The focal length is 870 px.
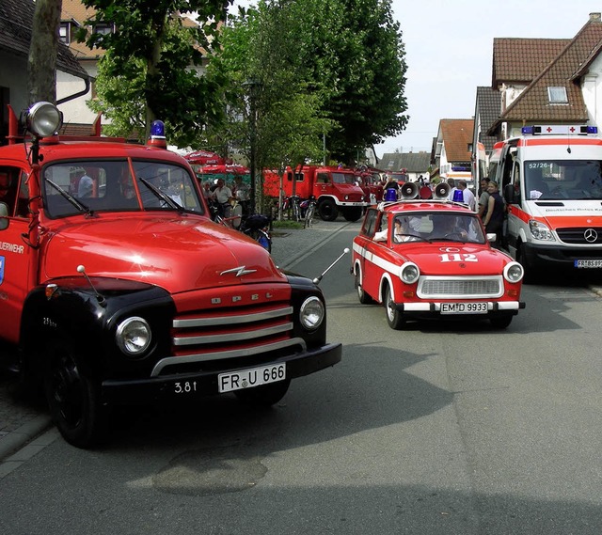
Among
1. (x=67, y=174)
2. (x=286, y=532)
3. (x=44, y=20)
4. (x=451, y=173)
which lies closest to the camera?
(x=286, y=532)

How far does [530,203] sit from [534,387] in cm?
908

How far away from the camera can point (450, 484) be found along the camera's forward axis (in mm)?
5176

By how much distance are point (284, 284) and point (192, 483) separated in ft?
5.41

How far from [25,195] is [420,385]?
3.79 metres

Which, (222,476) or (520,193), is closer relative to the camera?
(222,476)

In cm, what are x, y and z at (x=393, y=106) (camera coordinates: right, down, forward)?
(564, -980, 5288)

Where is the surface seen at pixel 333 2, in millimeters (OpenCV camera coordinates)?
(1798, -14695, 48094)

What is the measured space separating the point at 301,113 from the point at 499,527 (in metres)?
27.7

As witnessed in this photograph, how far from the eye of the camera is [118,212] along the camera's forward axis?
6875 mm

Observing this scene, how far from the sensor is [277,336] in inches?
241

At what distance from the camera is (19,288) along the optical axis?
6.79 meters

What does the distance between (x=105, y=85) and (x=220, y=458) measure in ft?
112

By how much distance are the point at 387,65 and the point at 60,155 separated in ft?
150

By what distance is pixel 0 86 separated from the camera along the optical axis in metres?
18.7

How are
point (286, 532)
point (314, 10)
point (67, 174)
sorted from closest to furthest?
point (286, 532) → point (67, 174) → point (314, 10)

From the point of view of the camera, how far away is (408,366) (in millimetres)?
8719

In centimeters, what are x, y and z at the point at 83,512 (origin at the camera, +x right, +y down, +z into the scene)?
(-119, 134, 474)

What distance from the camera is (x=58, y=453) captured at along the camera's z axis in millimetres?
5855

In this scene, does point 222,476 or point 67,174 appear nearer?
point 222,476

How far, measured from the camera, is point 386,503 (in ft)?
15.9

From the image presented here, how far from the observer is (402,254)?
1116cm

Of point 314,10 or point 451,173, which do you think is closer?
point 314,10
